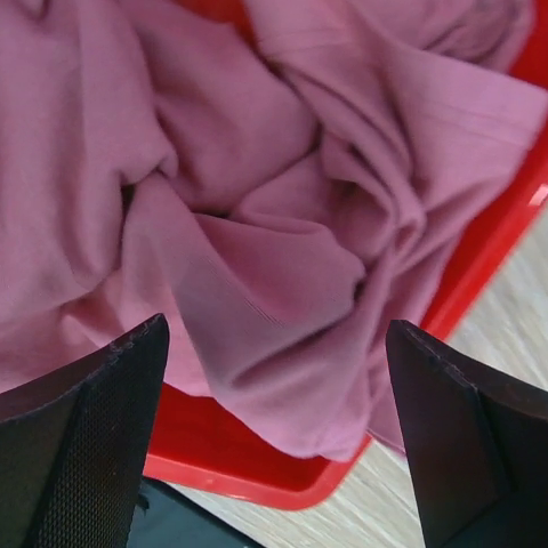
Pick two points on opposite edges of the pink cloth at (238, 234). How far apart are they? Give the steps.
Physical size ≈ 15.2 cm
Edges: (238, 37), (238, 416)
Size in pixels = 416 - 37 = 379 px
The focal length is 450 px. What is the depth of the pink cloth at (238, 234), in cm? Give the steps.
Distance from the camera = focal length × physical size / size in pixels = 450 × 15.2 / 379 = 18.0 cm
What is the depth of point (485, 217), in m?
0.179
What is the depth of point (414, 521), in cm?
35.1
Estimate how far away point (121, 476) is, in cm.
10.5
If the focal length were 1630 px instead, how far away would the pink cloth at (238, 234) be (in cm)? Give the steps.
Distance from the camera = focal length × physical size / size in pixels = 1630 × 15.2 / 379 = 65.4 cm
